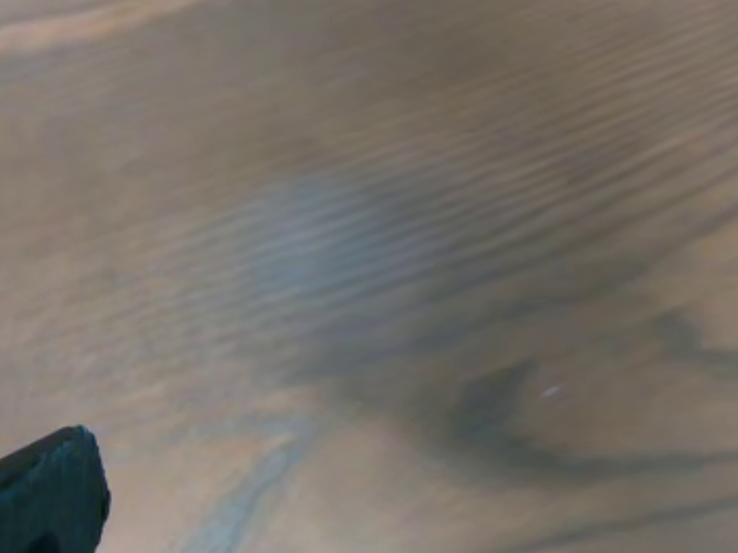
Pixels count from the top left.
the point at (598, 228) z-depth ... 24.1 cm
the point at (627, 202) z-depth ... 24.3 cm
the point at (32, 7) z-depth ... 29.3 cm
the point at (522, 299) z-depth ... 23.5 cm
